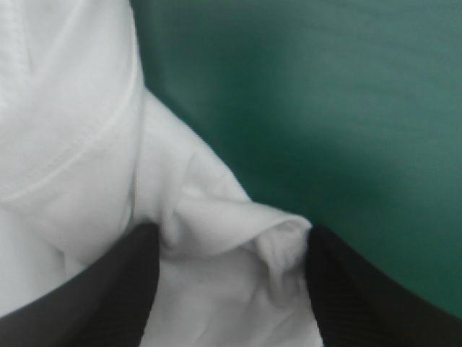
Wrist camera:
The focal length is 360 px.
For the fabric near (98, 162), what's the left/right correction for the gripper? 0.040 m left
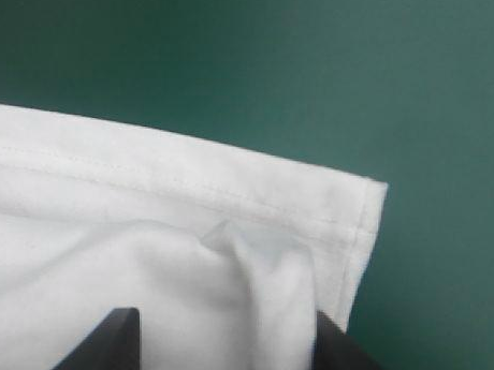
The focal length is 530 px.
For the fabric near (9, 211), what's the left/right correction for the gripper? 0.063 m left
